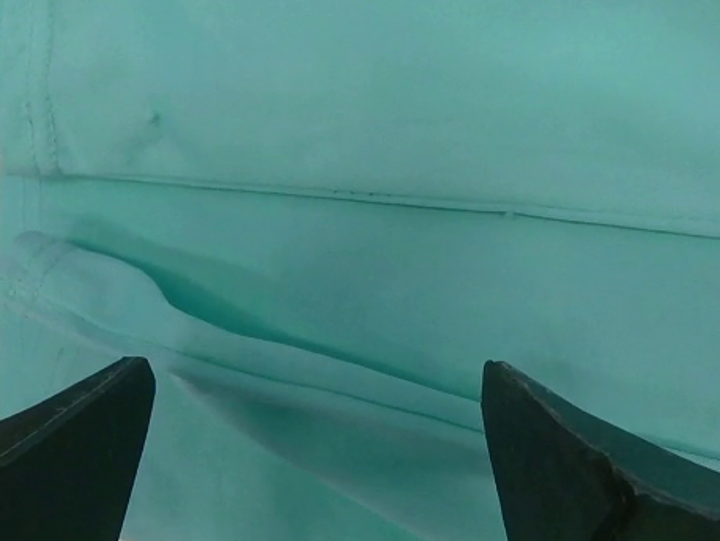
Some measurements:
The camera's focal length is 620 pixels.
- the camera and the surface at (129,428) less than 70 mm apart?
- no
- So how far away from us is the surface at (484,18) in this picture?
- approximately 175 mm
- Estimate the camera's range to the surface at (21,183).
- approximately 203 mm
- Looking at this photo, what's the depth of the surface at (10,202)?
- approximately 205 mm
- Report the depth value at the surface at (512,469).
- approximately 122 mm
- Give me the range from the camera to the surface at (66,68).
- approximately 182 mm
